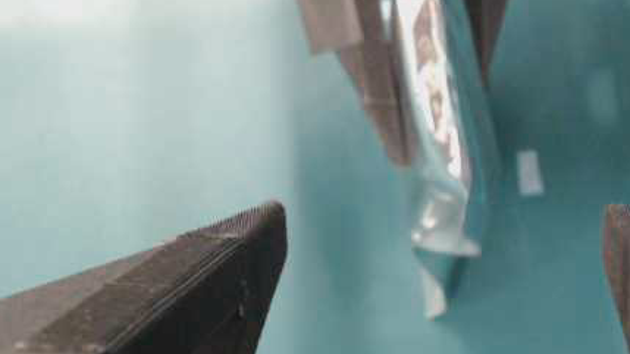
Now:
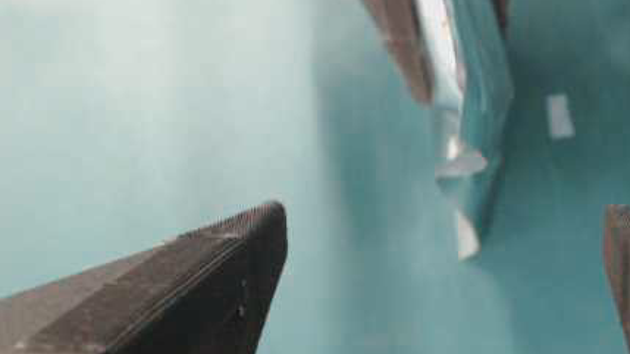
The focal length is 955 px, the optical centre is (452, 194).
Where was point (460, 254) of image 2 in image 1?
[428, 313]
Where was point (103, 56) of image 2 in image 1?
[66, 100]
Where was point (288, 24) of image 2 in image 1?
[258, 72]
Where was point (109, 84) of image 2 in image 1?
[71, 129]
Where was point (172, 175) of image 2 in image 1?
[135, 225]
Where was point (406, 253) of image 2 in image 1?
[374, 310]
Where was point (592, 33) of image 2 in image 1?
[563, 90]
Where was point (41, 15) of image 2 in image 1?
[2, 55]
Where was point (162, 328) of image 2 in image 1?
on the gripper
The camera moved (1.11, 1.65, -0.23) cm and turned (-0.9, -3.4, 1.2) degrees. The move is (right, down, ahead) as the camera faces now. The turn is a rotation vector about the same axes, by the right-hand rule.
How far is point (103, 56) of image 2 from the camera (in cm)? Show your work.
In image 1: (66, 100)
Lens distortion: small
With the camera's turn undone = (66, 100) rotated by (0.9, 3.4, -1.2) degrees = (128, 94)
Parallax in y = 94 - 56 = 38 px
Pixels from centre = 94 - 194 = -100 px
Depth = (focal length * move down - pixels from centre * move ahead) / parallax = (955 * 1.65 - (-100) * (-0.23)) / 38 = (1575.75 - 23) / 38 = 1552.75 / 38 = 40.9 cm
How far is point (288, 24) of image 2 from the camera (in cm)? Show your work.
In image 1: (258, 72)
Lens distortion: small
With the camera's turn undone = (258, 72) rotated by (0.9, 3.4, -1.2) degrees = (313, 62)
Parallax in y = 62 - 24 = 38 px
Pixels from centre = 62 - 194 = -132 px
Depth = (focal length * move down - pixels from centre * move ahead) / parallax = (955 * 1.65 - (-132) * (-0.23)) / 38 = (1575.75 - 30.36) / 38 = 1545.39 / 38 = 40.7 cm
